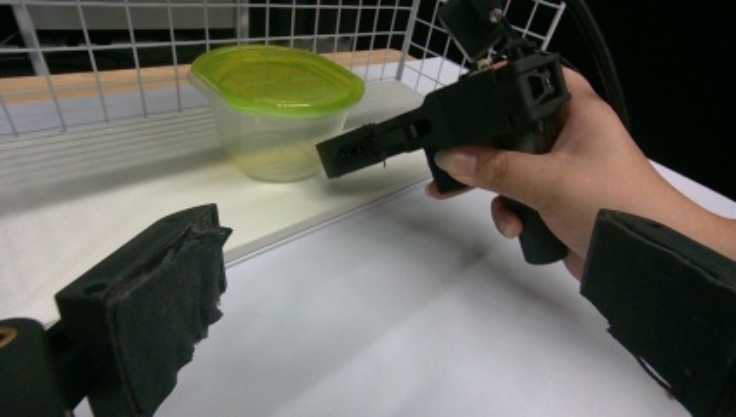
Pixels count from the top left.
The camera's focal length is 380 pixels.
Depth comparison of the lime-green lid at pixel (276, 108) and point (433, 221): the farther is point (433, 221).
In camera coordinates, point (665, 172) has a depth of seventeen inches.
The range from the camera to point (375, 195) is eleven inches.
Between point (139, 160) and point (197, 393), the nearer to the camera turns out to be point (197, 393).
Depth comparison of point (710, 204) and point (139, 136): the farther is point (710, 204).
The vector from point (197, 393) to the lime-green lid at pixel (276, 108) has a length of six inches.
Point (665, 172) lies at a distance from point (710, 204) of about two inches.
